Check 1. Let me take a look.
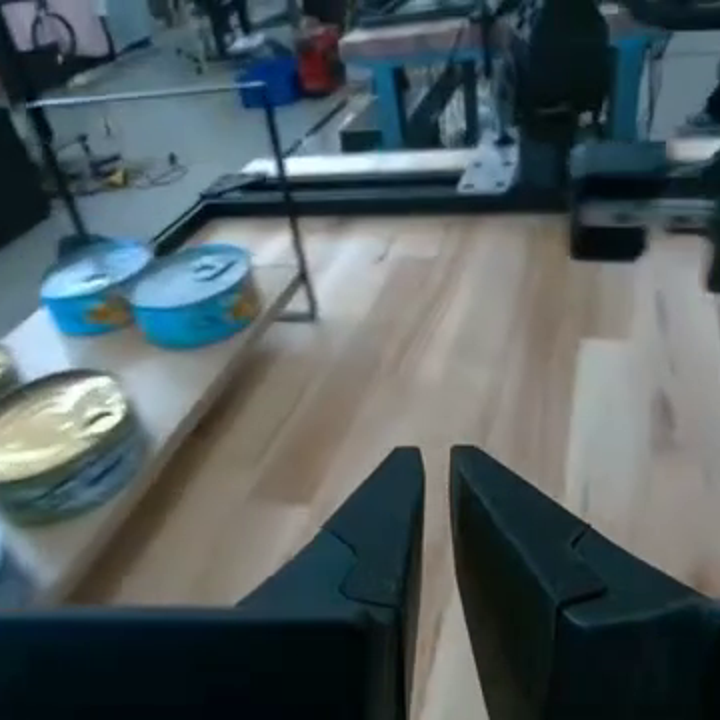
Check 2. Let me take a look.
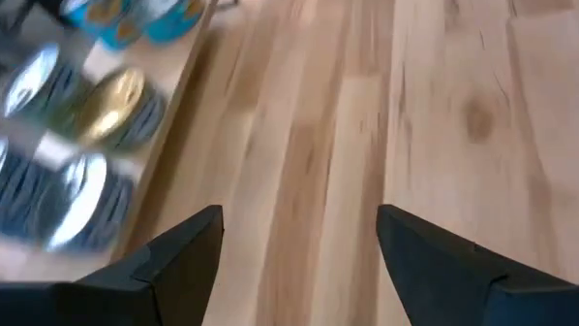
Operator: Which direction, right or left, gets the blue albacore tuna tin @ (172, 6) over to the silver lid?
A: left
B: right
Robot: A: left
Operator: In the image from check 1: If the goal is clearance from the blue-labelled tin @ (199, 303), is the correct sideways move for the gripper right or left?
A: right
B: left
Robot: A: right
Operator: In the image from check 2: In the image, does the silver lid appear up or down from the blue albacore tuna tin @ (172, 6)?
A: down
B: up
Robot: A: down
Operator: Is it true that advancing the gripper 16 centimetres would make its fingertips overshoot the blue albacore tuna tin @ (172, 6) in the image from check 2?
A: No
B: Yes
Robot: A: No
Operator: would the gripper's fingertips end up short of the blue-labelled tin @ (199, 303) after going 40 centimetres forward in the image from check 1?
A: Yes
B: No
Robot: B: No
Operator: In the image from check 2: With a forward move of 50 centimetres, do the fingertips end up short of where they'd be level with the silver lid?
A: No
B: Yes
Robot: A: No
